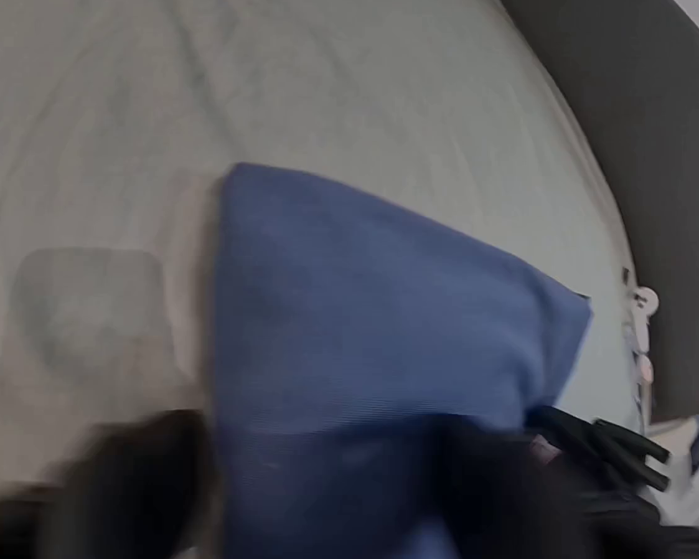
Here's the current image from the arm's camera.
Q1. Does the camera see the surface at (307,173) from a shorter distance than the surface at (594,88)? True or false?
A1. true

Q2. distance from camera to the surface at (28,418)? Reply in plain English.
A2. The distance between the camera and the surface at (28,418) comes out to 6.9 cm.

Q3. What's the depth to the surface at (286,138)? Reply in plain English.
A3. The depth of the surface at (286,138) is 15.6 cm.

Q4. Depth check: which is nearer the camera, the surface at (162,397) or the surface at (587,466)? Reply in plain English.
A4. Of the surface at (162,397) and the surface at (587,466), nearest the camera position is the surface at (162,397).

Q5. Give an estimate of the distance between the surface at (307,173) and the surface at (594,88). Reply in plain English.
A5. A straight line from the surface at (307,173) to the surface at (594,88) would be 103.7 cm long.

Q6. Compute the depth of the surface at (373,48) in camera coordinates. Reply in plain English.
A6. From the viewpoint of this photo, the surface at (373,48) is 23.2 cm away.

Q7. how far away is the surface at (28,418) from the surface at (373,48)
Reply in plain English.
A7. The direct distance between the surface at (373,48) and the surface at (28,418) works out to 29.4 cm.

